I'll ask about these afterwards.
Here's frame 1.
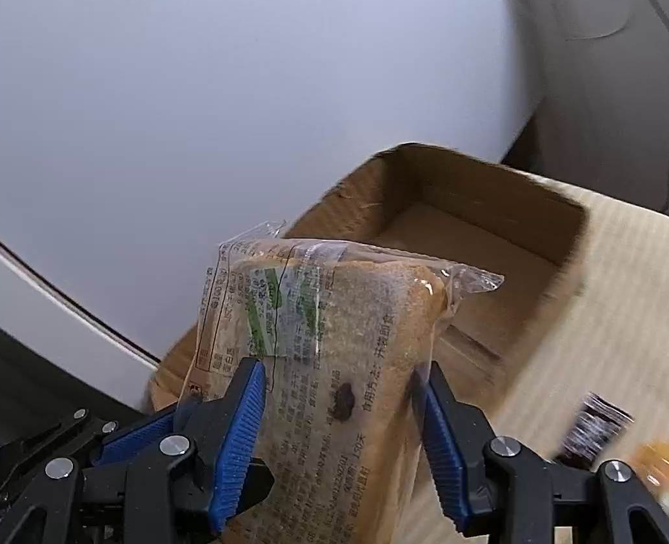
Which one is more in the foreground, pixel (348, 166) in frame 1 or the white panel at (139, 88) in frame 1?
white panel at (139, 88) in frame 1

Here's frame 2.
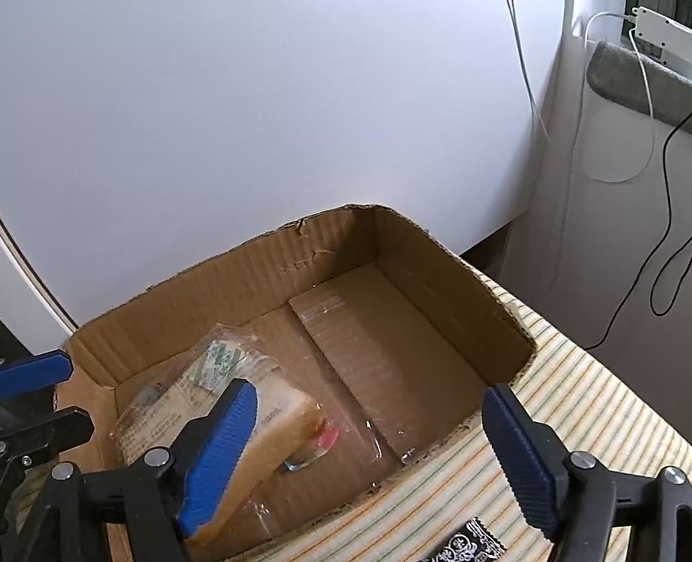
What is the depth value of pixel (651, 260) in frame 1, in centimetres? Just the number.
20.1

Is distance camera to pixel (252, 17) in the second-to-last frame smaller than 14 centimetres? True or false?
false

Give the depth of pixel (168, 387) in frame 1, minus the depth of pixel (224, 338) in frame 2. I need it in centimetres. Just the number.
5.7

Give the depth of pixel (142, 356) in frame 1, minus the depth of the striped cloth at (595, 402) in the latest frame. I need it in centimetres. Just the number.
6.9

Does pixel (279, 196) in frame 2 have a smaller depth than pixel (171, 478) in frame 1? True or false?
false

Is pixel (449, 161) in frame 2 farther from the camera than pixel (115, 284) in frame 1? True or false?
true

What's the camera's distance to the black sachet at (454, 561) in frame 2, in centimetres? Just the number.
13.4

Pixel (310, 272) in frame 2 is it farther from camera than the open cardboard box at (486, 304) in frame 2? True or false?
true

